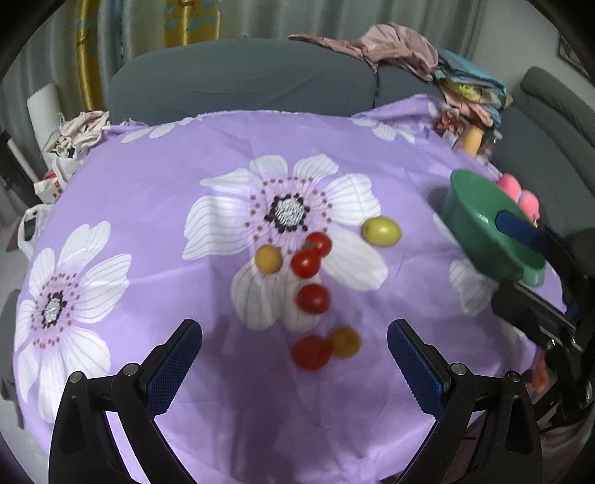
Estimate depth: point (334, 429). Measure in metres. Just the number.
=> 0.123
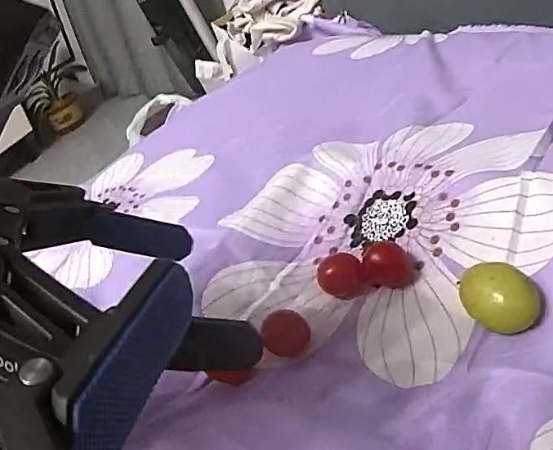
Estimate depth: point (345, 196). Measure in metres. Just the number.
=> 0.355
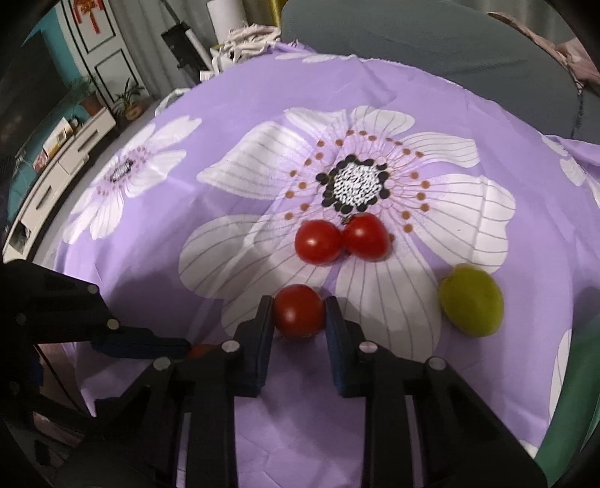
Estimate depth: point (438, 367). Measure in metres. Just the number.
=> 0.061
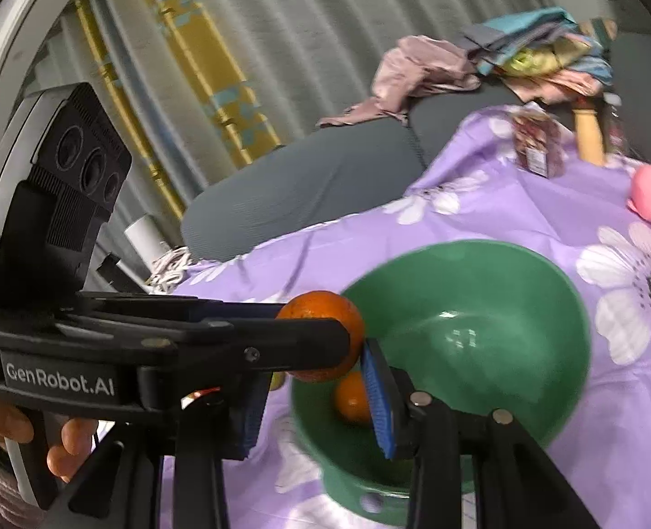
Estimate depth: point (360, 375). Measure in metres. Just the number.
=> 0.207
